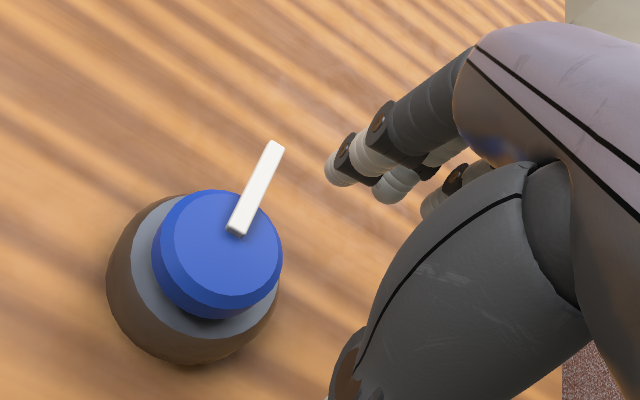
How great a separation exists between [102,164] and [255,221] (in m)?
0.126

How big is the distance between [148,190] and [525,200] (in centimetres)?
34.4

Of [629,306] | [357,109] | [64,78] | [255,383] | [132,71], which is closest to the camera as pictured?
[629,306]

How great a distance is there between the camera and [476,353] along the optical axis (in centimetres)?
7.9

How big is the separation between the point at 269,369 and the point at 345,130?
0.782 feet

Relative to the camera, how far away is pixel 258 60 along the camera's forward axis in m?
0.499

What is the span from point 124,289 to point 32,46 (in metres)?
0.201

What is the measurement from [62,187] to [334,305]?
21.0 centimetres

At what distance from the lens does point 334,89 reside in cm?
53.3

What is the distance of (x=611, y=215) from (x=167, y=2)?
479mm

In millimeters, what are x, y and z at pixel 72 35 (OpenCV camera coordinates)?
(-187, -124, 412)

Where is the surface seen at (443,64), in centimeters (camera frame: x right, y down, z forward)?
(14.7, -16.2, 65.0)

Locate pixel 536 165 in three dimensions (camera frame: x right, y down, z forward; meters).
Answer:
(0.033, -0.005, 0.084)

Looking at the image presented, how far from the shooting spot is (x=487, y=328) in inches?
3.01

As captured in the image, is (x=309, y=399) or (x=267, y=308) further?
(x=309, y=399)

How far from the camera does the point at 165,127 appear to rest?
41.6cm

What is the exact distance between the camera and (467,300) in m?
0.077

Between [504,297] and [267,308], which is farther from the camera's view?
[267,308]

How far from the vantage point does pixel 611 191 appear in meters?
0.062

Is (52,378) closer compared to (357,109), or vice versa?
(52,378)

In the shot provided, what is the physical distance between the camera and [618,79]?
7.4cm

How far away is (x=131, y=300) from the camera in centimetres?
31.4

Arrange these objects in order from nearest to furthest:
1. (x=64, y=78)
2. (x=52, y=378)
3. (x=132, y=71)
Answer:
(x=52, y=378) < (x=64, y=78) < (x=132, y=71)
